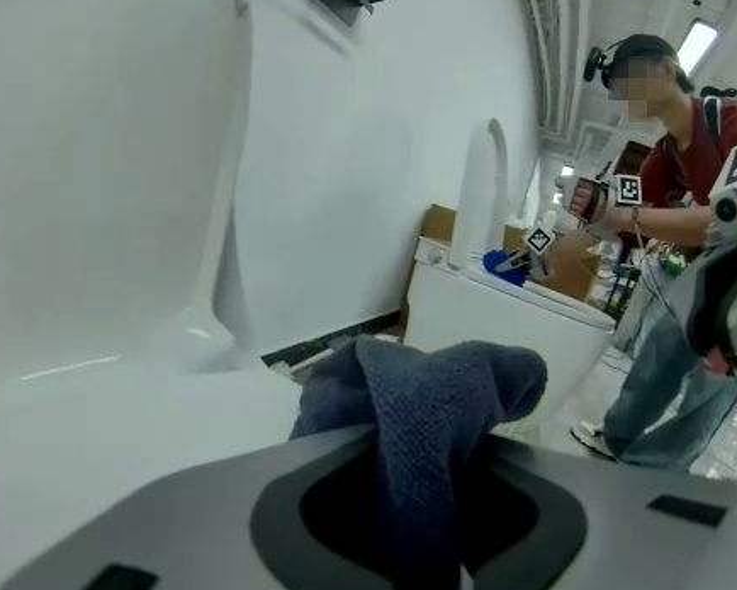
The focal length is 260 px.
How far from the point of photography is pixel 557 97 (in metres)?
2.19

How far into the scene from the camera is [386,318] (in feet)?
4.10

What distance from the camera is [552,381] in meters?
0.60

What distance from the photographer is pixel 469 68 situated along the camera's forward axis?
3.214 ft

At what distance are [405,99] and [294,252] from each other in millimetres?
649

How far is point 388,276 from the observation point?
44.48 inches

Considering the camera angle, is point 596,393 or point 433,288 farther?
point 596,393

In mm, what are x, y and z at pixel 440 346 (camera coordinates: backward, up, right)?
(-808, -169, 235)

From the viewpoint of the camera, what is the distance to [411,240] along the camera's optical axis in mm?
1181

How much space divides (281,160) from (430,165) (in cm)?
73.9

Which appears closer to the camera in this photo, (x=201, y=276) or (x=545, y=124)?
(x=201, y=276)

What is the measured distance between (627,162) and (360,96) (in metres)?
4.87

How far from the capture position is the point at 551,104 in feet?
7.81

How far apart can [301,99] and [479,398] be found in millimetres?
687

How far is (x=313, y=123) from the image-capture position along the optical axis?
57.2 cm

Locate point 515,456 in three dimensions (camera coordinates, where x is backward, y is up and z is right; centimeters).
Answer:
(-6.5, -5.3, 4.6)

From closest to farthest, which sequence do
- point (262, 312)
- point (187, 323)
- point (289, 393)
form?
point (289, 393) < point (187, 323) < point (262, 312)

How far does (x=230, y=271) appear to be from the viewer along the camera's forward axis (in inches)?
8.55

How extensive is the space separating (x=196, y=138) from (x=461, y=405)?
0.24 metres

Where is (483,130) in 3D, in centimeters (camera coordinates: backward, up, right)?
(-68.0, 52.9, 34.3)

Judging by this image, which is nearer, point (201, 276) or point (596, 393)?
point (201, 276)

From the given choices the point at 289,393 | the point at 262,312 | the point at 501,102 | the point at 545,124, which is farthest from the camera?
the point at 545,124

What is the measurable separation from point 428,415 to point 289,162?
2.117 ft
